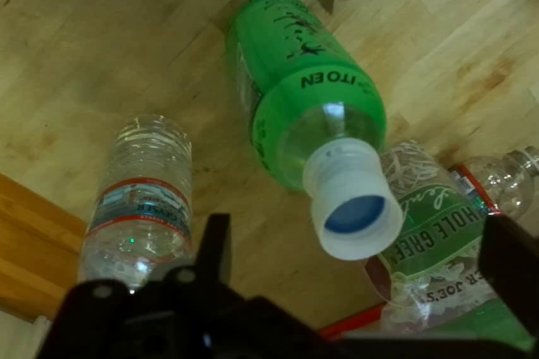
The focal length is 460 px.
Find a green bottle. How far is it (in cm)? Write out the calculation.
Location: (311, 104)
Edges: (258, 154), (377, 94)
Span in the image = √((377 - 258)² + (154 - 94)²) = 133 px
Real span ≈ 5.9 cm
Distance = focal length × real span / span in the image = 460 × 5.9 / 133 = 20.4 cm
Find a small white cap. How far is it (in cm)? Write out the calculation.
Location: (356, 214)
Edges: (326, 144), (372, 254)
Span in the image = √((372 - 326)² + (254 - 144)²) = 119 px
Real span ≈ 4.6 cm
Distance = focal length × real span / span in the image = 460 × 4.6 / 119 = 17.8 cm
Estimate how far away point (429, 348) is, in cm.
9.3
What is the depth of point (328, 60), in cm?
20.7
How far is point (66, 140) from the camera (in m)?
0.363
